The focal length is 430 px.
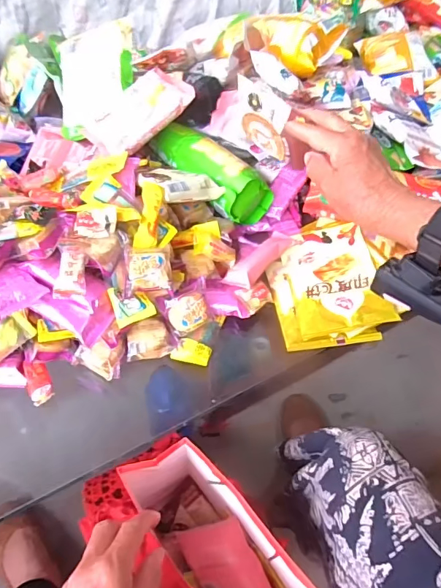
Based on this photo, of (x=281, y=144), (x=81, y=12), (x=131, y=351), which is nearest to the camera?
(x=131, y=351)

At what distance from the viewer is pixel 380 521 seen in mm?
362

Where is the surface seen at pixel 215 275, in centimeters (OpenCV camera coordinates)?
(-0.6, -2.2, 48.9)

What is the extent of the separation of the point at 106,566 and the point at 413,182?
0.512m

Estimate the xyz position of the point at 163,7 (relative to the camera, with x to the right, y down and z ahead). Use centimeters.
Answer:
(-11.8, -59.2, 89.0)

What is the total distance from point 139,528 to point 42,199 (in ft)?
1.049

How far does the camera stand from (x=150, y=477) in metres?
0.563

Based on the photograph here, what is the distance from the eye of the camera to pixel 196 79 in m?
0.572

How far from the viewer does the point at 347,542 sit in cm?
37.8

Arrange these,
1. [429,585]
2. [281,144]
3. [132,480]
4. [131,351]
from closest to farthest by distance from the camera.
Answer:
[429,585] → [131,351] → [281,144] → [132,480]

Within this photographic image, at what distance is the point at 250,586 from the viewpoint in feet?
1.582

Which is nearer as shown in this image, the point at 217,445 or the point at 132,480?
the point at 132,480

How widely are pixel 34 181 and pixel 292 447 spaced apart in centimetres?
43.7

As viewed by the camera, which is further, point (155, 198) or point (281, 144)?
point (281, 144)

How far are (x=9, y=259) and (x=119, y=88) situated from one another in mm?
304

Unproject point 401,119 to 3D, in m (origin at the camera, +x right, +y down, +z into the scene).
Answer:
(0.249, -0.240, 0.588)

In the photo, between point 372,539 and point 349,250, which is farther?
point 349,250

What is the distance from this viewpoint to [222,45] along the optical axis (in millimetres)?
648

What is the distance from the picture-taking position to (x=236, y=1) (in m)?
0.944

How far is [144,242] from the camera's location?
43.5 centimetres

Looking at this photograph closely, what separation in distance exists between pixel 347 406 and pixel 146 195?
71.3 centimetres

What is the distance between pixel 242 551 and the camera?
0.484m

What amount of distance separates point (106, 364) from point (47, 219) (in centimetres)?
15.1
